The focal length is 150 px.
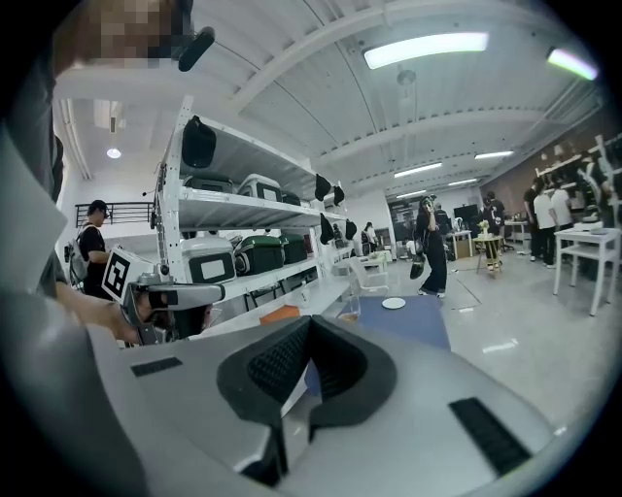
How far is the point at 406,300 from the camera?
2.872 ft

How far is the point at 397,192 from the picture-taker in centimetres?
508.6

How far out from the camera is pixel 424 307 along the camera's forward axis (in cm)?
72.1

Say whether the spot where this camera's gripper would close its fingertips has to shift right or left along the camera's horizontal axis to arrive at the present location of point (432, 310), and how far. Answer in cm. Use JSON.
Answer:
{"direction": "right", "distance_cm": 70.4}

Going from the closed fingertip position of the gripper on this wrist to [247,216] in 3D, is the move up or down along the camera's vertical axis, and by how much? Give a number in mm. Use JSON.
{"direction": "up", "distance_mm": 264}

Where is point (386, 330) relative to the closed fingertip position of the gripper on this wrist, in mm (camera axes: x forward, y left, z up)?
(530, -384, -386)

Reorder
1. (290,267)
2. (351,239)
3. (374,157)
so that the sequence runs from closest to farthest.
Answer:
(290,267)
(351,239)
(374,157)

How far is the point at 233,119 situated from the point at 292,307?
2086 mm

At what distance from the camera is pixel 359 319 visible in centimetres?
80.8

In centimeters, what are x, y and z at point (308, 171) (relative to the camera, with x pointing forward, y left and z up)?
(133.2, 3.7, 71.4)

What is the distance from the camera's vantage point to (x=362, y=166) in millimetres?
3402

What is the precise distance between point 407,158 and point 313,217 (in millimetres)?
3424

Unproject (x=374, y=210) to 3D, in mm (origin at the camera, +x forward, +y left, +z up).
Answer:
(5248, -2372, 1319)

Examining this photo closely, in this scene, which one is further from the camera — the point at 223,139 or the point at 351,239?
the point at 351,239

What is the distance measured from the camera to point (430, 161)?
3.074 m

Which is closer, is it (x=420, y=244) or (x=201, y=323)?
(x=201, y=323)

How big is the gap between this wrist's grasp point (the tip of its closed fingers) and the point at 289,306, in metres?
1.026

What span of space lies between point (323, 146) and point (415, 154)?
2.371 m

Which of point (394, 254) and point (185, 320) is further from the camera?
point (394, 254)

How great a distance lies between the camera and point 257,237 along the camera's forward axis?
35.63 inches

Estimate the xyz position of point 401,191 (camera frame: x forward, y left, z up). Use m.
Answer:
(4.993, -3.480, 2.066)

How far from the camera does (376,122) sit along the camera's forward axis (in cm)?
187.1

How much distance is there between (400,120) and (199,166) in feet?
9.560

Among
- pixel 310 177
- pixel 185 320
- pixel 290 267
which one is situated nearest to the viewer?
pixel 185 320

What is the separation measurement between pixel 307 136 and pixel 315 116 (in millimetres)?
426

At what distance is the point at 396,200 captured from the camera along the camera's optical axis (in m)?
5.199

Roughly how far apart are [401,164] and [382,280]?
11.059ft
